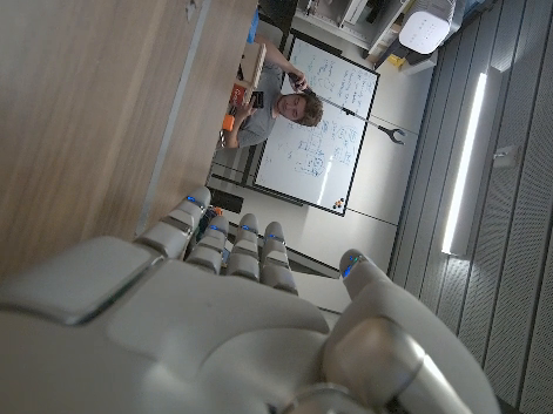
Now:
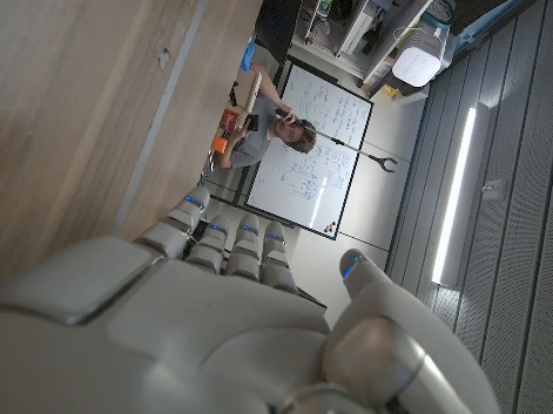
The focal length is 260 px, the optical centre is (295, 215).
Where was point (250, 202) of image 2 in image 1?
[258, 181]
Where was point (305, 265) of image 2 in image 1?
[314, 242]
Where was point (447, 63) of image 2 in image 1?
[457, 27]
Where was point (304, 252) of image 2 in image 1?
[313, 230]
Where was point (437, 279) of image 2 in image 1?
[447, 249]
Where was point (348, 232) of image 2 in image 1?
[356, 208]
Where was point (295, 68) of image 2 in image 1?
[297, 42]
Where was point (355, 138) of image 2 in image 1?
[361, 112]
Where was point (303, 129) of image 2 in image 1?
[306, 106]
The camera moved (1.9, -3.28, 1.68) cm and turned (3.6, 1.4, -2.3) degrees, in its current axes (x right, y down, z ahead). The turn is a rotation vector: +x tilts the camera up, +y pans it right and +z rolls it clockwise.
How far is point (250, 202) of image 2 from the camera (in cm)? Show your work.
Match in image 1: (258, 181)
Lens distortion: small
Corrected for the turn = (258, 181) rotated by (-3.6, -1.4, 2.3) degrees = (253, 196)
Shift in y = 196 - 202 = -6 px, too small to triangulate
Estimated depth: about 203.0 cm
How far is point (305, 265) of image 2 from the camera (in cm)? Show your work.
Match in image 1: (314, 242)
Lens distortion: small
Corrected for the turn = (314, 242) rotated by (-3.6, -1.4, 2.3) degrees = (306, 259)
Shift in y = 259 - 265 = -6 px, too small to triangulate
Estimated depth: about 239.4 cm
